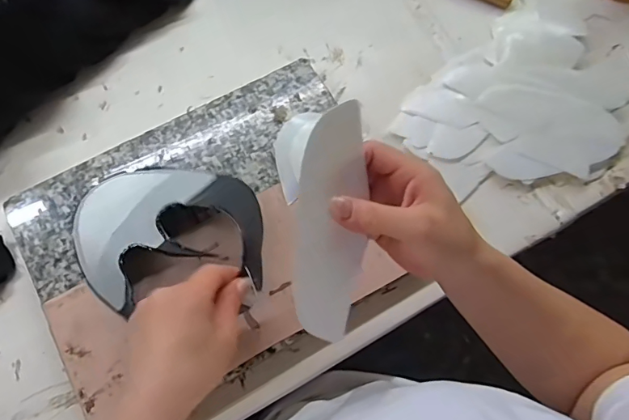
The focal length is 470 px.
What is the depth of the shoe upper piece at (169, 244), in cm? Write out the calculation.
Edge pixels: (71, 235), (264, 235)
Physical size ~ 18.9 cm
Size in pixels = 264 - 71 = 193 px
Distance = focal length * physical size / size in pixels = 470 * 18.9 / 193 = 46.0 cm
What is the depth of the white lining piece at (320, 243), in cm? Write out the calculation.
Edge pixels: (310, 111), (336, 342)
Physical size ~ 15.7 cm
Size in pixels = sqrt((336 - 310)**2 + (342 - 111)**2) = 232 px
Distance = focal length * physical size / size in pixels = 470 * 15.7 / 232 = 31.8 cm
